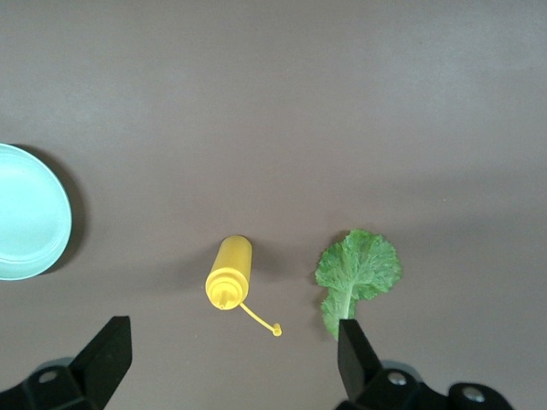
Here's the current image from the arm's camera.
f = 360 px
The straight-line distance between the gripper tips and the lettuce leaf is 37.9cm.
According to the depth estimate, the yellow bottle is 37.8cm from the camera.
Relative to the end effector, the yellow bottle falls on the left.
